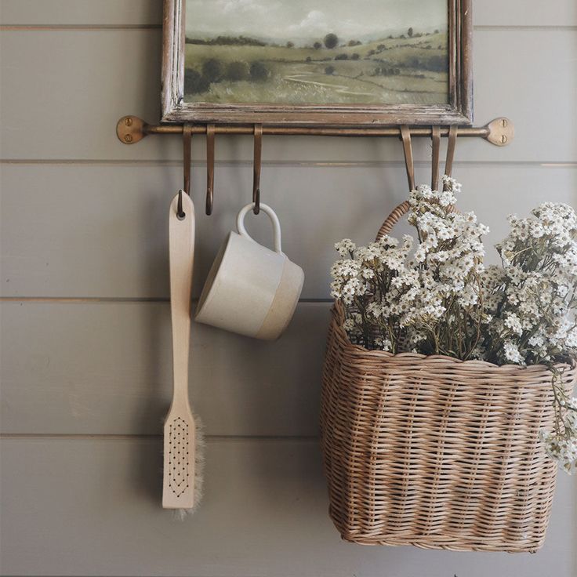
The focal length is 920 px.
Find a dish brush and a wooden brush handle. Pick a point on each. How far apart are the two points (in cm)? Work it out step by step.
Dish brush: at (181, 411), depth ~ 78.5 cm
Wooden brush handle: at (181, 292), depth ~ 78.2 cm
Gap across the image ~ 10.3 cm
Depth gap = 78.5 - 78.2 = 0.3 cm
Straight-line distance = sqrt(gap across the image**2 + depth gap**2) = sqrt(10.3**2 + 0.3**2) = 10.3 cm
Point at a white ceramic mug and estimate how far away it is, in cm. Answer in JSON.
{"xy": [250, 284], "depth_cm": 75.0}
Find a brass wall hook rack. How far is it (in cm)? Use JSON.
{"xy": [486, 132], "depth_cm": 80.8}
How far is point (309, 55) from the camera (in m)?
0.806
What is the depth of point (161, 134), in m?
0.810
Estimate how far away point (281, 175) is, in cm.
81.6
